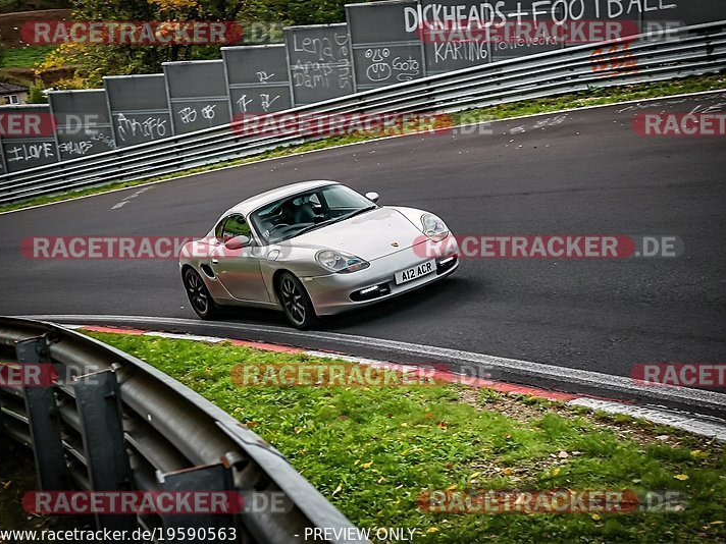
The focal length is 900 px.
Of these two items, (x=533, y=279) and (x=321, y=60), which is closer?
(x=533, y=279)

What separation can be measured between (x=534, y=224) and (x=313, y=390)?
5295 mm

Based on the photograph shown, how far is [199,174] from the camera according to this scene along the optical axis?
2384 cm

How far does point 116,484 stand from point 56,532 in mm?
1120

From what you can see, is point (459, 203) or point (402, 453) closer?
point (402, 453)

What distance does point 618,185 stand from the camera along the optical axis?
12.5 meters

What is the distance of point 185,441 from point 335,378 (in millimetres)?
3897

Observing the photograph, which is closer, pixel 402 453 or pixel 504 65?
pixel 402 453

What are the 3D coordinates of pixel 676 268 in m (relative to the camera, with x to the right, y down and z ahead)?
(3.11, -0.04, 8.96)

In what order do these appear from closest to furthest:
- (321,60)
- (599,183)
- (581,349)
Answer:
(581,349), (599,183), (321,60)

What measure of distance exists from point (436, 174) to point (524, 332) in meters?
8.45

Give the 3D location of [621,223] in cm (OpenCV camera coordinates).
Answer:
(310, -58, 1085)

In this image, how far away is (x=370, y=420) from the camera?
645 centimetres

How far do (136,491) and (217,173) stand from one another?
19028mm

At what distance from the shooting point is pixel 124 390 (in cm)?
449

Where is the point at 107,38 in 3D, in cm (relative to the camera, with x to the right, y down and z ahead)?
(-1019, -934, 3603)

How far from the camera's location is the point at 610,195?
12152 millimetres

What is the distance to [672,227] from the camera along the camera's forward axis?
402 inches

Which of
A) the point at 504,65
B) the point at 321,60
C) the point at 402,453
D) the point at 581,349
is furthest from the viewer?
the point at 321,60

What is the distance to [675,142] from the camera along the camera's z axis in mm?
14118

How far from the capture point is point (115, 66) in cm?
3697

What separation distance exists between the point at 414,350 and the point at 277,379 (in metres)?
1.31

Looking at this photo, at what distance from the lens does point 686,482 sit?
4771mm
